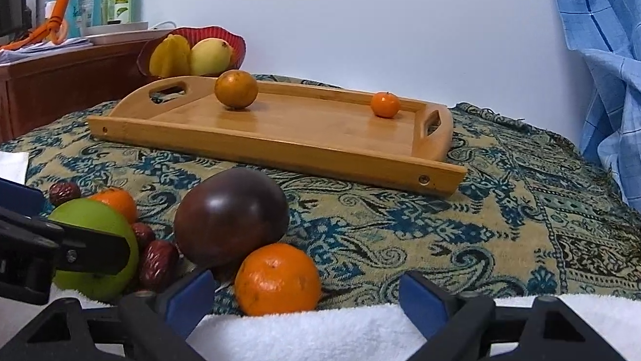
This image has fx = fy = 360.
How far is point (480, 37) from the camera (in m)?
0.665
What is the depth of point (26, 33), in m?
0.646
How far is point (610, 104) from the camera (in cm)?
53.4
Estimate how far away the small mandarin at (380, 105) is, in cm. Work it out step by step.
Real size ≈ 3.8 cm
Opposite edges: (370, 105), (400, 105)
Size in pixels = 400 - 370 = 30 px
Depth = focal length × real size / size in pixels = 360 × 3.8 / 30 = 45.6 cm
